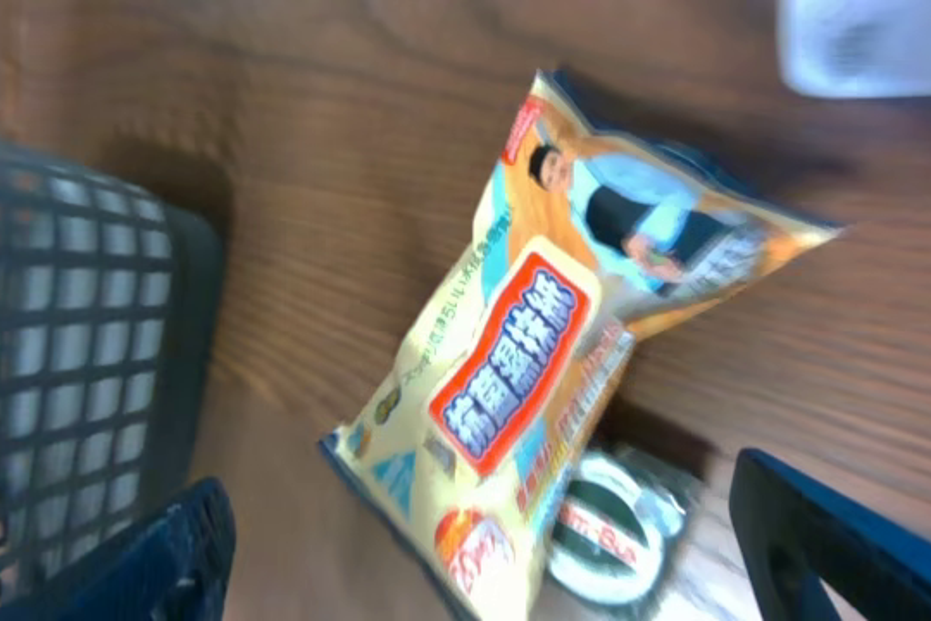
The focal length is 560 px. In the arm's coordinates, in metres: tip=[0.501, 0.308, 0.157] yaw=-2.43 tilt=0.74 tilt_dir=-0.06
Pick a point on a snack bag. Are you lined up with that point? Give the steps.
Snack bag: at (618, 242)
Going straight down, the gripper lands at: (683, 416)
Offset right in the image ≈ -0.004 m
Offset up in the image ≈ 0.061 m
Image right, in the arm's axes = (cos(yaw), sin(yaw)) = (cos(-2.43), sin(-2.43)) = (-0.757, -0.653)
Image up, in the arm's axes = (-sin(yaw), cos(yaw)) = (0.653, -0.757)
Move = offset right × image right + offset up × image up = -0.004 × (-0.757, -0.653) + 0.061 × (0.653, -0.757) = (0.043, -0.044) m
New position = tip + move = (0.501, 0.308) + (0.043, -0.044) = (0.544, 0.264) m
Distance to move = √(0.043² + (-0.044)²) = 0.062 m
Lined up (within 0.02 m)? 0.062 ≥ 0.02, so no
